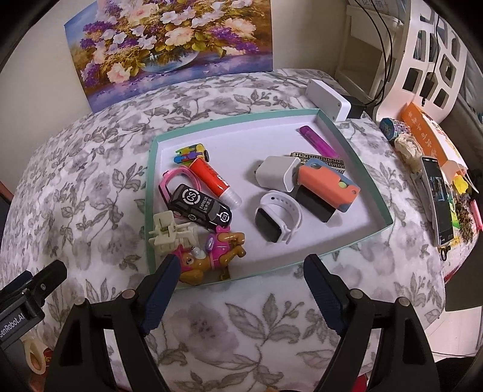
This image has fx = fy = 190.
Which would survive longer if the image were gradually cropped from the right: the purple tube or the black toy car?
the black toy car
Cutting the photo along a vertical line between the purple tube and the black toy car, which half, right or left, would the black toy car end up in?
left
